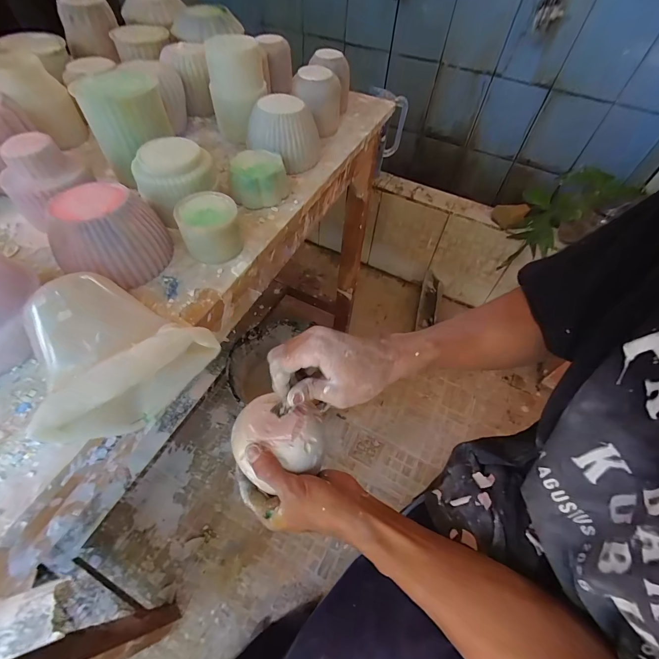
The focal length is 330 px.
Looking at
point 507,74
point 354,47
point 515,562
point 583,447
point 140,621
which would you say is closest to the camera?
point 583,447

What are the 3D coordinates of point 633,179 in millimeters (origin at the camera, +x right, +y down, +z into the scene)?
(964, -474, 1055)

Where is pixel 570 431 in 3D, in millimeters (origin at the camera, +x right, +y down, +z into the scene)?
(188, 79, 259)

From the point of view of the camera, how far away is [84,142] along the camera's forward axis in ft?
1.676

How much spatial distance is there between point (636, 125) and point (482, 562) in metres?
1.576

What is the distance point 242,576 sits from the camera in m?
0.805

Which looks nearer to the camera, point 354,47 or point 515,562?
point 515,562

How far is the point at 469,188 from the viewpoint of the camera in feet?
5.220

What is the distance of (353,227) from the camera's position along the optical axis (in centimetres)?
85.1

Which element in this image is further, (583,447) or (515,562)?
(515,562)

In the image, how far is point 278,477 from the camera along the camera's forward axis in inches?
12.06

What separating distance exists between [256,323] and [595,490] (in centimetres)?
93.2

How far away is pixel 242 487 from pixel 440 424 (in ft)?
2.719

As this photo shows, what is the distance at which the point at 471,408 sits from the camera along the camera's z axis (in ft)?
3.579

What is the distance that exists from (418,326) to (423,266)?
26.4 centimetres

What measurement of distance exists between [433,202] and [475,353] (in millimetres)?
952

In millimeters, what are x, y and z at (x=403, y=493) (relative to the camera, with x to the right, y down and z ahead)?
(209, 460, 925)

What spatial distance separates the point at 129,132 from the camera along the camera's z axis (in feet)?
1.286

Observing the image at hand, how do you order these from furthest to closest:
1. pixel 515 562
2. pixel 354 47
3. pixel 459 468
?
pixel 354 47 > pixel 459 468 > pixel 515 562

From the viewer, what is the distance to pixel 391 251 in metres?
1.317

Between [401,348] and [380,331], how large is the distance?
0.943 meters

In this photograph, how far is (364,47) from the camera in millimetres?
1278

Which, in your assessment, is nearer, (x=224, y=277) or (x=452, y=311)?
(x=224, y=277)
